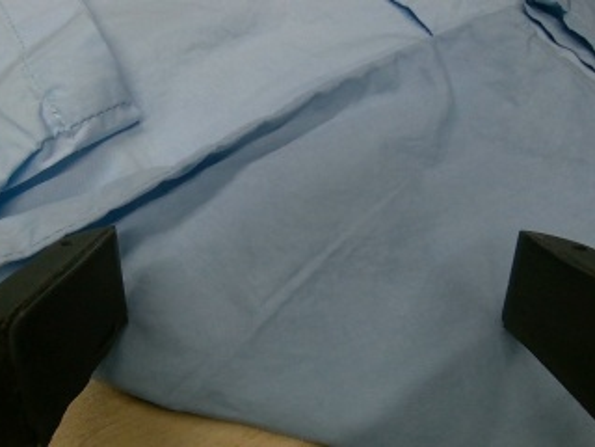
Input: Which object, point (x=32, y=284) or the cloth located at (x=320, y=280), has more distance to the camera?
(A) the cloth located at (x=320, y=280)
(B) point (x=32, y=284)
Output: A
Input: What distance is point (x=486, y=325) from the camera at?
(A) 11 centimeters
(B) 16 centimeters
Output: B
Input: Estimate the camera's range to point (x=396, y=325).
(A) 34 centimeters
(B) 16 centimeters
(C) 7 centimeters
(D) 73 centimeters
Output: B
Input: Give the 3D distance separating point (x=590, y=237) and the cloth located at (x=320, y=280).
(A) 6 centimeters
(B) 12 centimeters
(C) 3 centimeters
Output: B
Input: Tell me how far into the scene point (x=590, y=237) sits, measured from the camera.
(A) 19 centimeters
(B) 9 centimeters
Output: A
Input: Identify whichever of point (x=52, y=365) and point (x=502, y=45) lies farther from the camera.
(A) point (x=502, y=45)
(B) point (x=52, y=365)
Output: A
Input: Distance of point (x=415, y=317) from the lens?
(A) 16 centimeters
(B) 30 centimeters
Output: A
